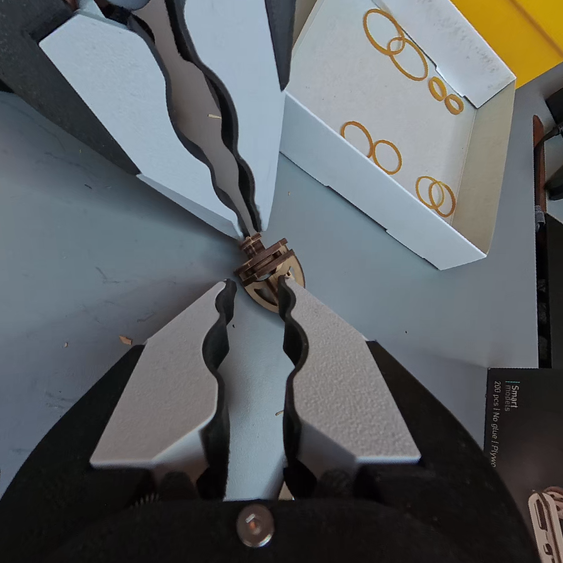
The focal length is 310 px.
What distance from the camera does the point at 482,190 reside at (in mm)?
256

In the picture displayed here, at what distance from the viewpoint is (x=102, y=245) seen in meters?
0.14

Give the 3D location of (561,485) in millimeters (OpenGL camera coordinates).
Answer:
(160, -118, -180)

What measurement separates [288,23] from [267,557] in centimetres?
13.7

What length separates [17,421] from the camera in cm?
10.8

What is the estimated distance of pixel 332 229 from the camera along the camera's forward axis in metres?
0.20

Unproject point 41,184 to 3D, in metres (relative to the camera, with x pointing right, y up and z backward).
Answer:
(-0.105, 0.041, -0.133)

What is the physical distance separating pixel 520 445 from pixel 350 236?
17.6 centimetres

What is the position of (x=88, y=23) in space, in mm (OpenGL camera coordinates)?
(-51, 67, -85)

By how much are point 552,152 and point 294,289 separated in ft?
1.37

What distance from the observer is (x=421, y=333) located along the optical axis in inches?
8.69

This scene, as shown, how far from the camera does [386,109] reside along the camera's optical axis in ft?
0.84

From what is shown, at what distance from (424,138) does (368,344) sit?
238 millimetres

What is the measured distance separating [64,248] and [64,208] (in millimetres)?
18

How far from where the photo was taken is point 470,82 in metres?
0.30

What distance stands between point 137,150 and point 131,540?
0.360 feet

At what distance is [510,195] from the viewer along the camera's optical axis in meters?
0.32

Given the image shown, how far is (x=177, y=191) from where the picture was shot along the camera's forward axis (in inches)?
4.85
